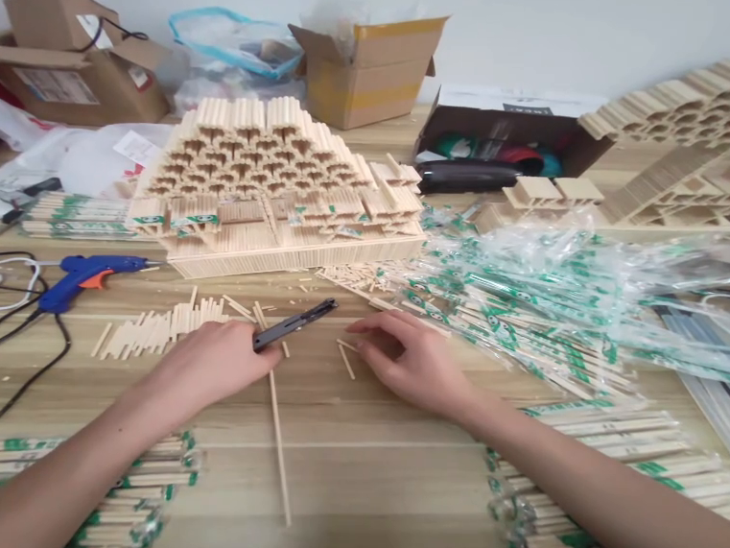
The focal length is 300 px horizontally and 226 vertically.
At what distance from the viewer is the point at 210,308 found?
366 millimetres

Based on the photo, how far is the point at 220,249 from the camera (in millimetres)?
360

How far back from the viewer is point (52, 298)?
32.1cm

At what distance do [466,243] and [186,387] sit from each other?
415mm

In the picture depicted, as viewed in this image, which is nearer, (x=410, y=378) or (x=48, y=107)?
(x=410, y=378)

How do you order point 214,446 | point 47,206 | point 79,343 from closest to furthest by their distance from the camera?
point 214,446
point 79,343
point 47,206

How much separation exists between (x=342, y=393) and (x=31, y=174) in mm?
772

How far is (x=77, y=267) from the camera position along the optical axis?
35.8 cm

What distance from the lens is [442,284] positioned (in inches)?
17.30

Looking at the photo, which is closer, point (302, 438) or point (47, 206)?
point (302, 438)

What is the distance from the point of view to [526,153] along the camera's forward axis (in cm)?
62.7

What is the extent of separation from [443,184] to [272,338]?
53.4 cm

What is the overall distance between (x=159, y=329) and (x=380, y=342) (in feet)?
0.86

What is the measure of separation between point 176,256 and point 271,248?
115 millimetres

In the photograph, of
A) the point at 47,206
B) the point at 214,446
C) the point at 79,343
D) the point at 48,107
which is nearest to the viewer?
the point at 214,446

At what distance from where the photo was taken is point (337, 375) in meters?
0.34

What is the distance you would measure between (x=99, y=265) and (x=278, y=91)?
679mm

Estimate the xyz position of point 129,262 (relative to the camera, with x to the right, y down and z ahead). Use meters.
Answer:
(-0.321, -0.022, 0.378)

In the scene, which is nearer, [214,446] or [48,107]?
[214,446]

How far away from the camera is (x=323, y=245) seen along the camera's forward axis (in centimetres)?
38.3

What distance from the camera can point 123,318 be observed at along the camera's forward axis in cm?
34.3

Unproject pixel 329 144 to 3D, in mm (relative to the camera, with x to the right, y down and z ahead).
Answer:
(-30, -139, 244)

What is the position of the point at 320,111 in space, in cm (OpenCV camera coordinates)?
(-11.3, -53.2, 74.0)
